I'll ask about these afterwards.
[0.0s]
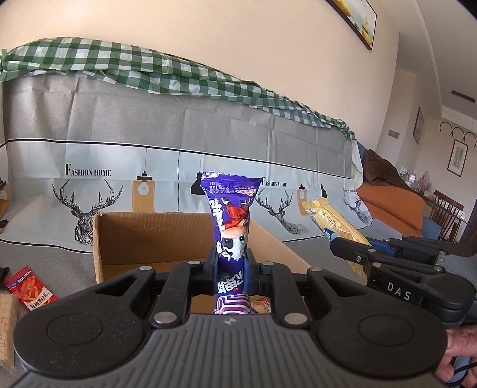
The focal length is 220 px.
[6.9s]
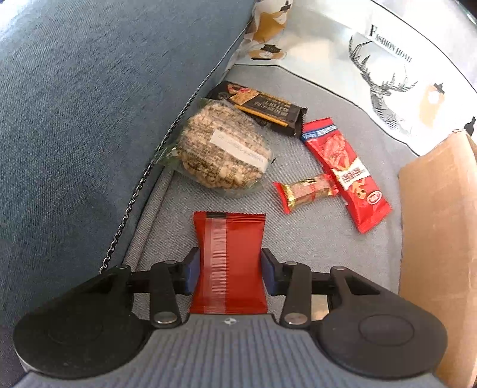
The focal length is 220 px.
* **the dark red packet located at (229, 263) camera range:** 0.143 meters.
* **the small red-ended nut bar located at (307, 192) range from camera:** 0.197 meters.
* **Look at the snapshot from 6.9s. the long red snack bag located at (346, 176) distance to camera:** 0.223 meters.
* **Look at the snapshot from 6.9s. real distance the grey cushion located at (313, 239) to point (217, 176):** 0.106 meters.
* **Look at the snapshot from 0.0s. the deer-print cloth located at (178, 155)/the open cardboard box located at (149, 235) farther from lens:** The deer-print cloth.
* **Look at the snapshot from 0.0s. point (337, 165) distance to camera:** 1.088 meters.
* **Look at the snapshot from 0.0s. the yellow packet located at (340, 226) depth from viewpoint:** 0.198 meters.
